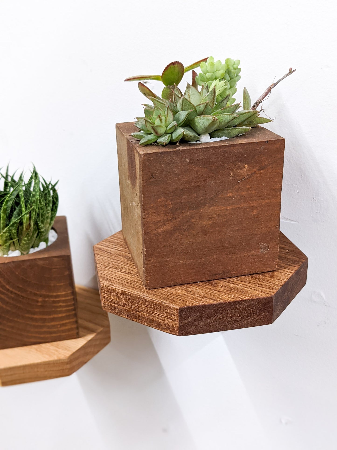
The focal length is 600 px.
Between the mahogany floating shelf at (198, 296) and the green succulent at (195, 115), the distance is 11.3 cm.
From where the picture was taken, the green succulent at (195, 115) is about 36.7 cm away.
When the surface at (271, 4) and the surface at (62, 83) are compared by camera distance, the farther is the surface at (62, 83).
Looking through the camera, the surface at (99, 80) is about 49.9 cm away.
